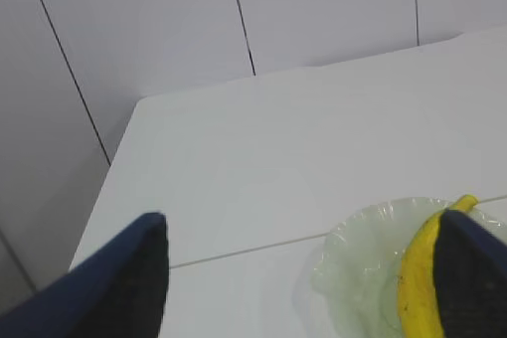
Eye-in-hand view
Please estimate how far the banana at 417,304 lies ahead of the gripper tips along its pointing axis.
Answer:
approx. 262 mm
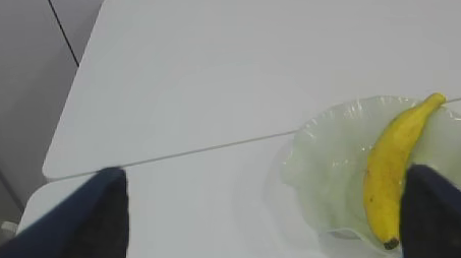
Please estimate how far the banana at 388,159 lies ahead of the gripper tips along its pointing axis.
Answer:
approx. 365 mm
